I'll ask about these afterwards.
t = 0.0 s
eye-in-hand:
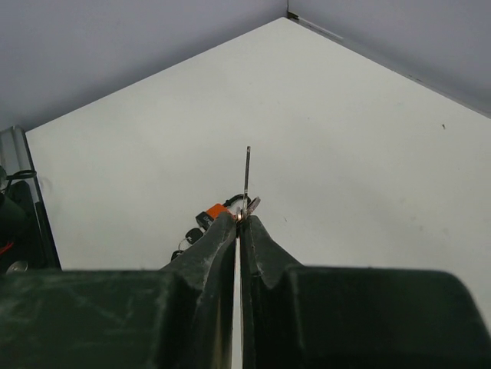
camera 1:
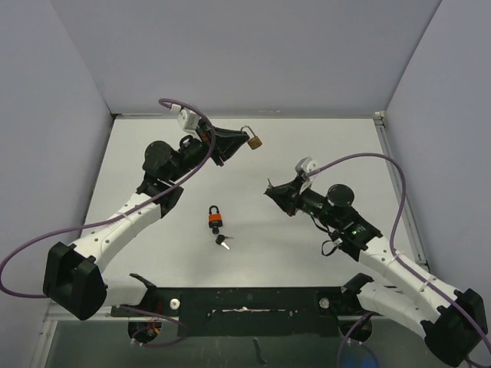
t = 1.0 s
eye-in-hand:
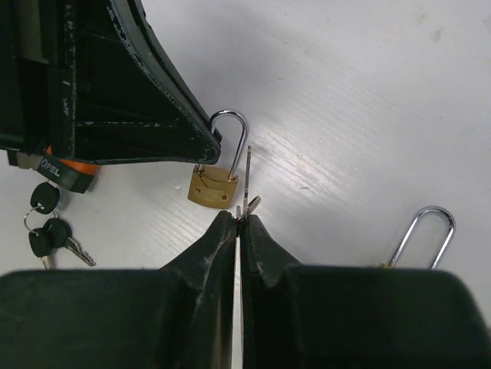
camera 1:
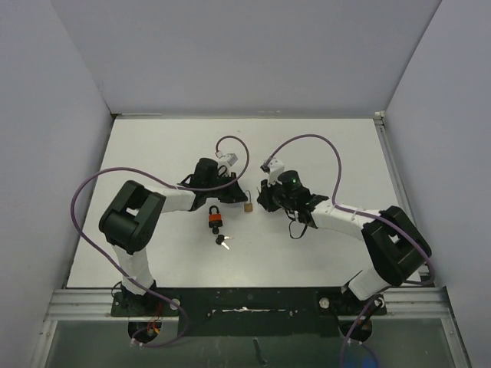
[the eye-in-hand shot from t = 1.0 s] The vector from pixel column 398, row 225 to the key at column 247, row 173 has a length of 4.2 inches.
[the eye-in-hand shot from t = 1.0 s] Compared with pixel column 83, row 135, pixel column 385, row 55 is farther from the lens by 2.5 inches.
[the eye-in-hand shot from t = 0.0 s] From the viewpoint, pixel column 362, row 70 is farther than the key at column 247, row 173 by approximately 5.6 inches.
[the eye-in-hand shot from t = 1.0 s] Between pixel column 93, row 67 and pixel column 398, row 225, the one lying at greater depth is pixel column 398, row 225.
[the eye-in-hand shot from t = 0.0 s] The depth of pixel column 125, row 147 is 22.4 inches.
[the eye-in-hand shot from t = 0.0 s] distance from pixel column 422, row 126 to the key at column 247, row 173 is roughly 12.4 inches
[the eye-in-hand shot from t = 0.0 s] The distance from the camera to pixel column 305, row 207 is 17.4 inches.
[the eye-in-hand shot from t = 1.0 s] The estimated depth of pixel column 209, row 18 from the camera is 9.3 inches.
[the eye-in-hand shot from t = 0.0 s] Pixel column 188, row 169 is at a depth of 20.3 inches.
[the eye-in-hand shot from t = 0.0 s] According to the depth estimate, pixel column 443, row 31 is 21.2 inches from the camera.
